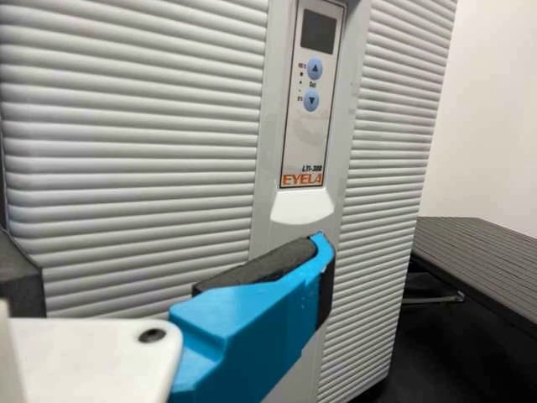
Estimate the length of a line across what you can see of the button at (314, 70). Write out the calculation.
True span ~ 1.2 cm
Edge pixels: (314, 58), (314, 79)
Span in pixels = 79 - 58 = 21 px
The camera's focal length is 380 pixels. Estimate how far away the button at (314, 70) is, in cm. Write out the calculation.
Depth = focal length * true span / span in pixels = 380 * 1.2 / 21 = 21.7 cm
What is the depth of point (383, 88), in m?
0.26
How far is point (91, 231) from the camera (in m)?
0.17
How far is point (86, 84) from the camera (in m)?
0.16
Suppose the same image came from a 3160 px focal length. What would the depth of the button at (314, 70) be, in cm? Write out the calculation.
Depth = focal length * true span / span in pixels = 3160 * 1.2 / 21 = 180.6 cm
